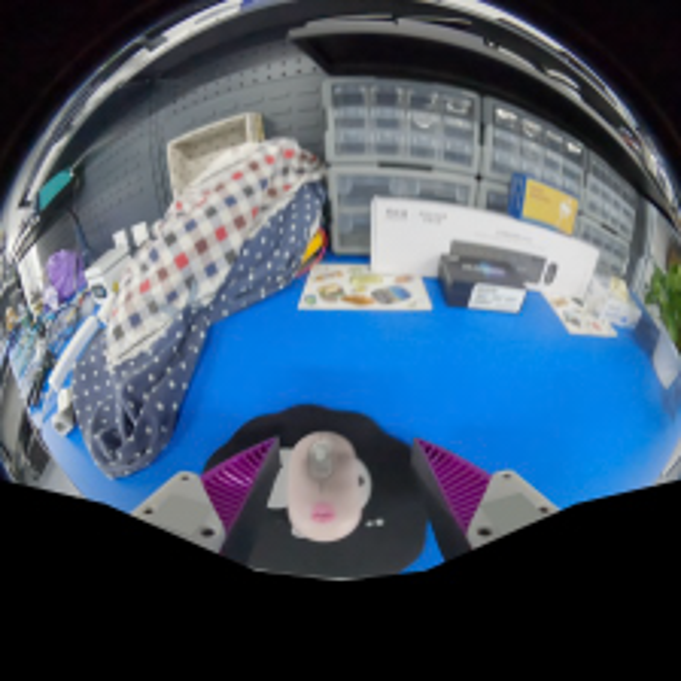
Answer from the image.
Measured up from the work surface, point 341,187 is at 0.156 m.
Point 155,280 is 0.109 m above the work surface.
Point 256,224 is 0.124 m above the work surface.
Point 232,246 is 0.109 m above the work surface.
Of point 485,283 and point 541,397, point 485,283 is higher.
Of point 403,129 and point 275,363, point 275,363 is lower.
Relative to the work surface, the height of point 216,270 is 0.085 m.
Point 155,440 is 0.019 m above the work surface.
